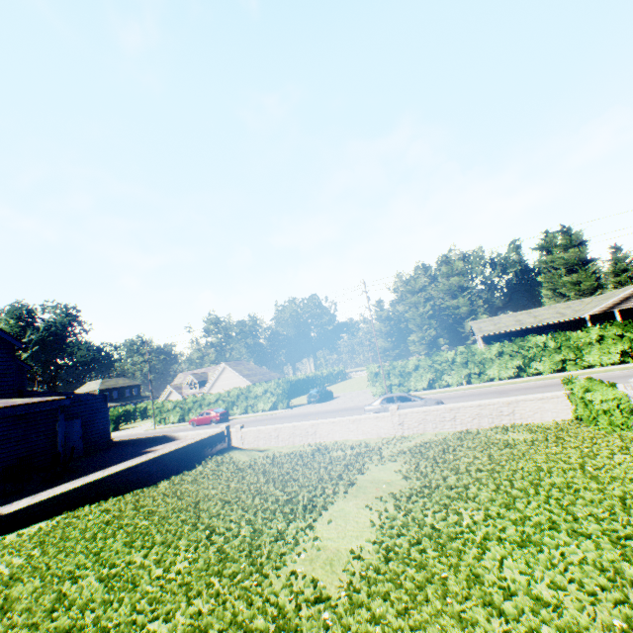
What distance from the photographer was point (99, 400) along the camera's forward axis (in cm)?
2150

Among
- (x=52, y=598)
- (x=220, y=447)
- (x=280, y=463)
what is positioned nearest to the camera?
(x=52, y=598)

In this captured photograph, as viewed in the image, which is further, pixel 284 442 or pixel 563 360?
pixel 563 360

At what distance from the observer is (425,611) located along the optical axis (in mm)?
3527

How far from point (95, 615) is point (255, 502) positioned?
3880 millimetres

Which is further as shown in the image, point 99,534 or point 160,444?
point 160,444

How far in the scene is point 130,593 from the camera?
4.73 metres

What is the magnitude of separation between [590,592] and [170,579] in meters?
5.59

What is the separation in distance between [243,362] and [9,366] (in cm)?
4007

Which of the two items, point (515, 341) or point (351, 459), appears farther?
point (515, 341)

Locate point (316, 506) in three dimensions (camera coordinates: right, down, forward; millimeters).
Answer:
(11, 4152, 6902)

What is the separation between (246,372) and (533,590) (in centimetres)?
5219

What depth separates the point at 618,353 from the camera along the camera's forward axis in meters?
25.5

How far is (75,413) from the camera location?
2003 centimetres

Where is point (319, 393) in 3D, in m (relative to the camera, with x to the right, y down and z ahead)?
(0.41, 9.10, 37.59)

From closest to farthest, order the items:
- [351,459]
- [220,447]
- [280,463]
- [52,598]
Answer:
[52,598] → [351,459] → [280,463] → [220,447]

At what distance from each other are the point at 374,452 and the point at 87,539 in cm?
966

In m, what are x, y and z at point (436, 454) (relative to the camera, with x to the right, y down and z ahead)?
(3.97, 4.56, 10.46)

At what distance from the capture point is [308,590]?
4.09 metres

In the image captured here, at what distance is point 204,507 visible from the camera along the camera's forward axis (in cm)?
794

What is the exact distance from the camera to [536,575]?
3926 millimetres

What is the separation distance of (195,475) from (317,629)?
36.3 feet

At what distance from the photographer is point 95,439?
68.0 ft
